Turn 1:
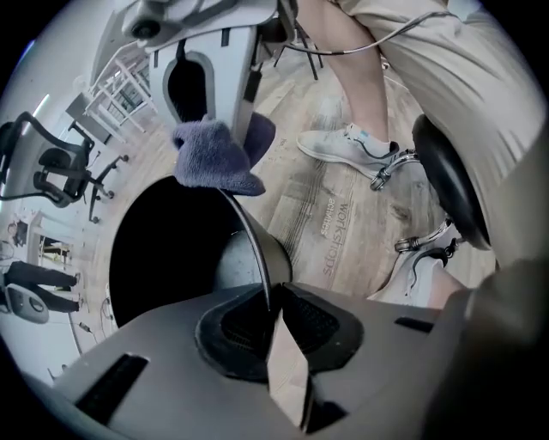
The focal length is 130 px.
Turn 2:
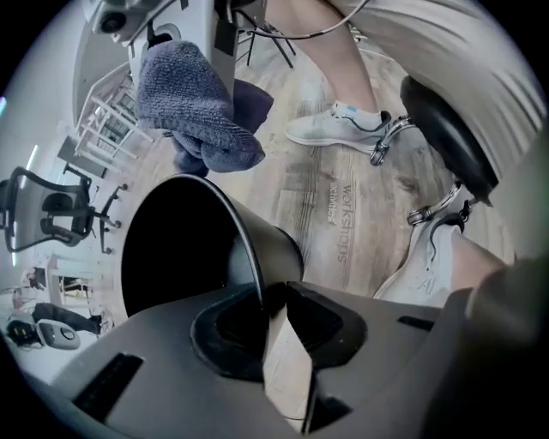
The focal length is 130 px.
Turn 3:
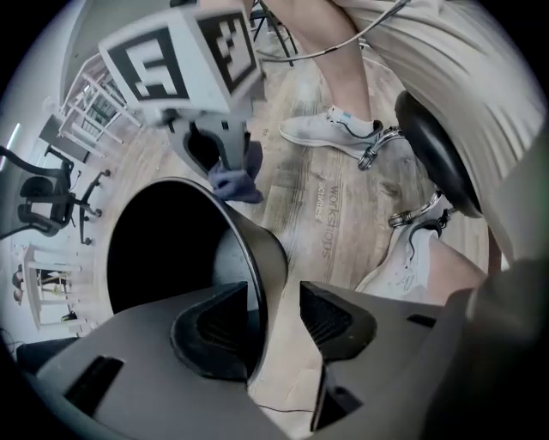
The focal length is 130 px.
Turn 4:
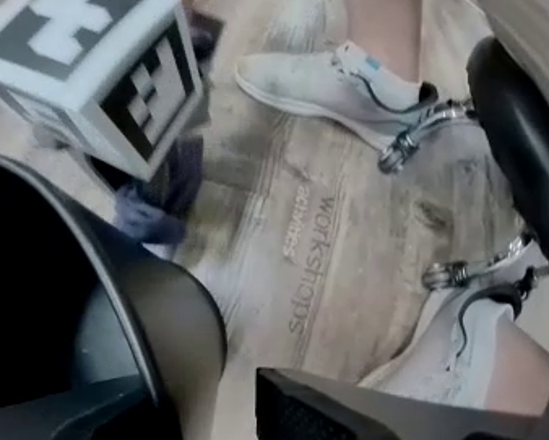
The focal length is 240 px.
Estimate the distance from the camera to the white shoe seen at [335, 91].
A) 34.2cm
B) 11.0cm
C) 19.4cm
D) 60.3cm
A

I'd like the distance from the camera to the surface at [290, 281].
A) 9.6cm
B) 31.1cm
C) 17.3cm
B

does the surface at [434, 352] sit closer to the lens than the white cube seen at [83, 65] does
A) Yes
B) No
B

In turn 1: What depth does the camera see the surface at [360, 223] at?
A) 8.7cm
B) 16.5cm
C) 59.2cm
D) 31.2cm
D

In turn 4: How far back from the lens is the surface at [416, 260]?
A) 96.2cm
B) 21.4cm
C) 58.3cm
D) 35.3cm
D

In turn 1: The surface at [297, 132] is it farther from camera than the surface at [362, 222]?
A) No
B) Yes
B

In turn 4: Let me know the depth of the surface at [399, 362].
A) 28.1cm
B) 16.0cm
A

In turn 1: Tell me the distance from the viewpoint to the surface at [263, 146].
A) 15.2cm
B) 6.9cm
A

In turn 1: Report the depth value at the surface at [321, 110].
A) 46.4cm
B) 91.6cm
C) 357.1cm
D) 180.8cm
A

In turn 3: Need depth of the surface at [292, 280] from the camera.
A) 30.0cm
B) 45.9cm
A

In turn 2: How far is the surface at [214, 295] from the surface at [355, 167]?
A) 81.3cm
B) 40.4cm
B

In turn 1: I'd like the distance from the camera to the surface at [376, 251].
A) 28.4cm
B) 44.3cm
A

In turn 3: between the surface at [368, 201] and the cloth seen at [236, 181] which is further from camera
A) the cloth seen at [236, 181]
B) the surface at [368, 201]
B

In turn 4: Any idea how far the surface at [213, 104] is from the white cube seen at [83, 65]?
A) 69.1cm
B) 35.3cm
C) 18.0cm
B

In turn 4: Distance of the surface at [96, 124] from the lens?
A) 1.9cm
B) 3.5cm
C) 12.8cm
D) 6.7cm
D

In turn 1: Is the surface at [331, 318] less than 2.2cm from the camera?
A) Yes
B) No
B

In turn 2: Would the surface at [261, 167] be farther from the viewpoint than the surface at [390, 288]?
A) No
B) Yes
B

